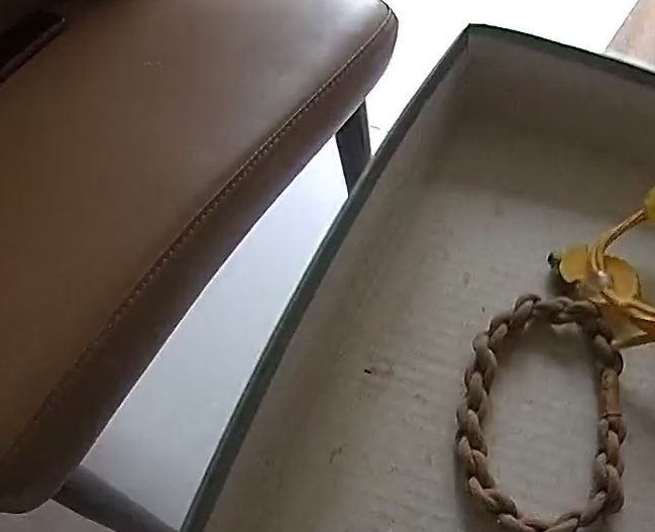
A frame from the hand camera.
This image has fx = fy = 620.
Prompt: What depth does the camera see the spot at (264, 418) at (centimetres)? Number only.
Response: 12.7

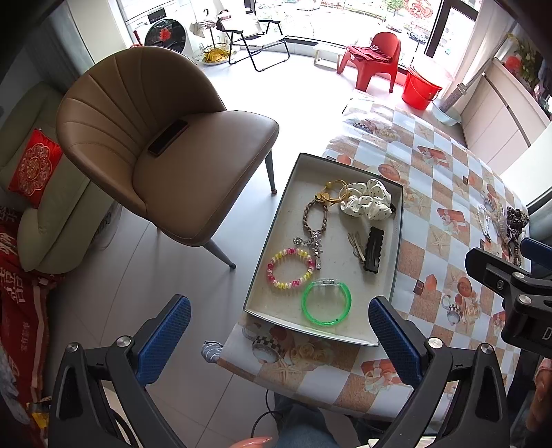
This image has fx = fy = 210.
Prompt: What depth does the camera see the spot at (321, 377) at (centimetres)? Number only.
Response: 27.2

